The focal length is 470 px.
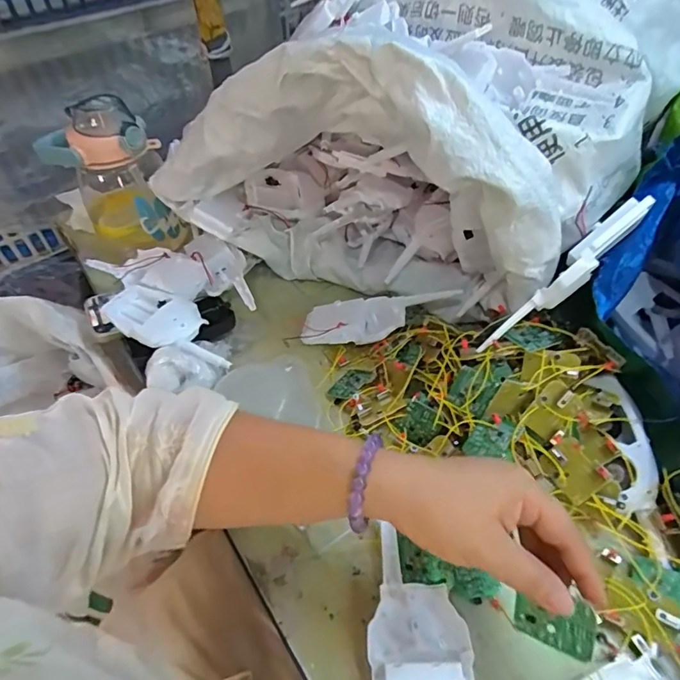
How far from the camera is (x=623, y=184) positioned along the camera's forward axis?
0.396m

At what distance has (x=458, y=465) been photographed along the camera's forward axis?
26.9 cm

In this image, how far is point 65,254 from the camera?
106.0 centimetres

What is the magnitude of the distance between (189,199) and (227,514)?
1.140 feet

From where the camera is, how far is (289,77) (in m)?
0.355

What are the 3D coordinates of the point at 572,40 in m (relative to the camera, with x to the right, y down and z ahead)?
(0.188, -0.242, 0.380)

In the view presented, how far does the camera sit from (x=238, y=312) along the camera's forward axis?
1.794 feet

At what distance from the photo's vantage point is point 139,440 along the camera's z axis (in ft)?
0.982

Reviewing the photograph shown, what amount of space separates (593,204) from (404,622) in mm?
346

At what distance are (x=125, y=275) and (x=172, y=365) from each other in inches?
6.92

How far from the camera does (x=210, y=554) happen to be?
1.601 ft

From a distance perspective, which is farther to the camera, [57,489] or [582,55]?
[582,55]

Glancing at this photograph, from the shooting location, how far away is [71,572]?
0.279 m

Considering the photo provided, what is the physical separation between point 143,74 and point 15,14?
0.855ft

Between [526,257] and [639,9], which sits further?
[639,9]

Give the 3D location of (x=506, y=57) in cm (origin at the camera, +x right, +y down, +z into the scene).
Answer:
(13.7, -23.1, 38.5)

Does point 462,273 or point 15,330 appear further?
point 15,330

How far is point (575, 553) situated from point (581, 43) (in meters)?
0.380

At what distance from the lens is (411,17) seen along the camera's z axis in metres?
0.435

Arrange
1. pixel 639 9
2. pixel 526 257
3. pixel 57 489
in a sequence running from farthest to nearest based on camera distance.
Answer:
pixel 639 9 → pixel 526 257 → pixel 57 489

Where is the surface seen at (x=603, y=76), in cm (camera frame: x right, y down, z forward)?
(21.3, -21.3, 38.0)

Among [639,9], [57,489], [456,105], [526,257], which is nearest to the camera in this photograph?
[57,489]

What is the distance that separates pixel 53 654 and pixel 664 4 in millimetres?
645
